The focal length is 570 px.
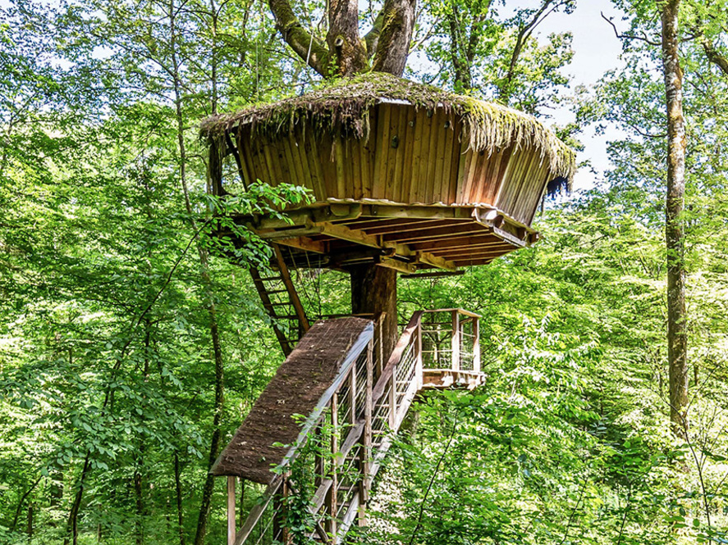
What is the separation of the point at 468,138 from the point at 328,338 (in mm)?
2620

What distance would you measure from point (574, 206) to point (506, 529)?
13808 mm

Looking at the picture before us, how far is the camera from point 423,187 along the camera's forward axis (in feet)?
19.6

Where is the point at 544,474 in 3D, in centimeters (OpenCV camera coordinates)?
(154, 173, 478)

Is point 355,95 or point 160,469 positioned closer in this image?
point 355,95

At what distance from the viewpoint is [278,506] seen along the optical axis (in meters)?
4.86

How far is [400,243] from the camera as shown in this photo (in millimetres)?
7494

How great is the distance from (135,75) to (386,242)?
13.5 ft

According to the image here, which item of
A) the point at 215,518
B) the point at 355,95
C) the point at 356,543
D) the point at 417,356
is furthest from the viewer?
the point at 215,518

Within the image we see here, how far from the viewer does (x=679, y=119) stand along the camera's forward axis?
9.21 metres

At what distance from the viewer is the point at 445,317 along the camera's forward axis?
12.6 m

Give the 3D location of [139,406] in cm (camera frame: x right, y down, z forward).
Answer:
(-213, 127, 537)

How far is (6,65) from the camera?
610 centimetres

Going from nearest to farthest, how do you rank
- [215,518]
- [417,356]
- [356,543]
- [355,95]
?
[356,543] < [355,95] < [417,356] < [215,518]

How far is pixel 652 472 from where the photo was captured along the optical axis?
15.7ft

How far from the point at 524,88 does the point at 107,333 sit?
1042 centimetres

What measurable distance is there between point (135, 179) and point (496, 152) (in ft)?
15.9

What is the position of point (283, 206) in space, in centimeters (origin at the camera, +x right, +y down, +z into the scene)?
(-65, -53, 471)

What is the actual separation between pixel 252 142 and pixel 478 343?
4.84 m

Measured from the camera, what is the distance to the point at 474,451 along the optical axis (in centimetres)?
438

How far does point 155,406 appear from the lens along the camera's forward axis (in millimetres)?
5592

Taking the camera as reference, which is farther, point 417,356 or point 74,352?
point 417,356

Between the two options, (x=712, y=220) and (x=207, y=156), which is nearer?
(x=207, y=156)
